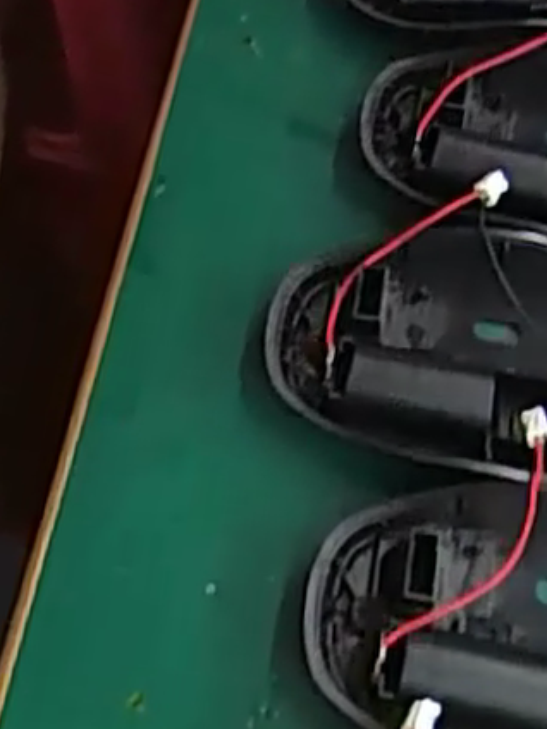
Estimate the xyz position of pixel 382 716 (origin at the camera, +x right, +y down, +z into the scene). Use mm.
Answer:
(21, 67, 235)

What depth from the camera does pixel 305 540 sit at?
262 millimetres

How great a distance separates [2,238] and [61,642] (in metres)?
0.711

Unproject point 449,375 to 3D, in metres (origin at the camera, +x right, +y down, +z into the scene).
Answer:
(0.039, 0.002, 0.259)

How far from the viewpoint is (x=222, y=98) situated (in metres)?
0.315

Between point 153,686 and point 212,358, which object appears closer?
point 153,686

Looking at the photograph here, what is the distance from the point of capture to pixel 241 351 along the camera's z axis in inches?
11.15

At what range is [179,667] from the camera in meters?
0.252

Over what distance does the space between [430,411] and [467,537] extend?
28 mm

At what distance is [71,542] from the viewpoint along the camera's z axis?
267mm

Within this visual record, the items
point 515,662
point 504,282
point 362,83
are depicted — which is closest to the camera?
point 515,662

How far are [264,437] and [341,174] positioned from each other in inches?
2.85

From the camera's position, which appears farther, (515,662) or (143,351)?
(143,351)

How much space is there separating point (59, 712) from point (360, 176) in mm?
143

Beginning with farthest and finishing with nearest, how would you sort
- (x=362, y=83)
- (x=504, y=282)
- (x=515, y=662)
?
(x=362, y=83)
(x=504, y=282)
(x=515, y=662)

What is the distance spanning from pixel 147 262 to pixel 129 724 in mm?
108

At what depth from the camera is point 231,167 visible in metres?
0.304

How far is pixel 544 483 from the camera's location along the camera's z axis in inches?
9.81

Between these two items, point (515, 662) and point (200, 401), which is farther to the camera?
point (200, 401)

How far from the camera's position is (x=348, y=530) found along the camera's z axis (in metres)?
0.251

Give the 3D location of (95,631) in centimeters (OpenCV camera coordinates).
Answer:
(-3.7, 5.5, 25.6)

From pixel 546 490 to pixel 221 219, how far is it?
0.353ft

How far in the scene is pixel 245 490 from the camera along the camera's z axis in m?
0.269
